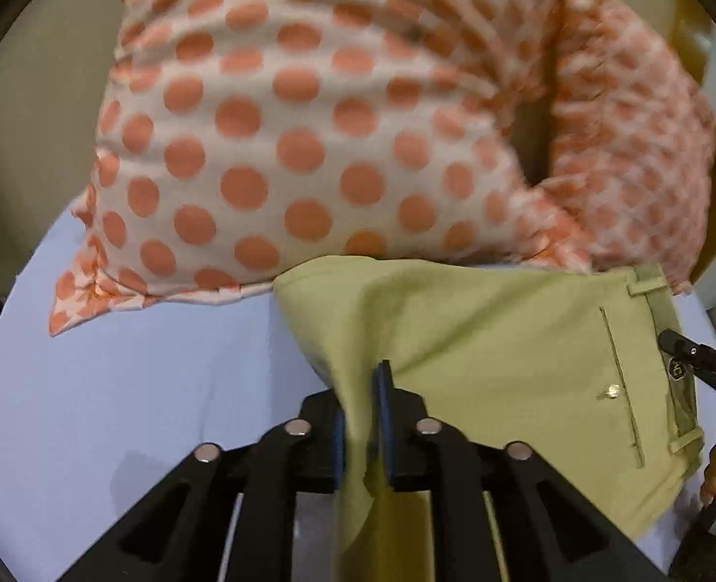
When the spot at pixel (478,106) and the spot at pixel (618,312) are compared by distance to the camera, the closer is the spot at pixel (618,312).
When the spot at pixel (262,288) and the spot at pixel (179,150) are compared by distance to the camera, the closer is the spot at pixel (179,150).
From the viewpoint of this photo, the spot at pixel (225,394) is 6 inches away.
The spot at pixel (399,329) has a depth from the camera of 5 inches.
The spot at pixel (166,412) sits 5 inches from the camera.
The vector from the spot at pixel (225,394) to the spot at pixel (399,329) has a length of 4 inches.
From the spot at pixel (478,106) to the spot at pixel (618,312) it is 8 inches.
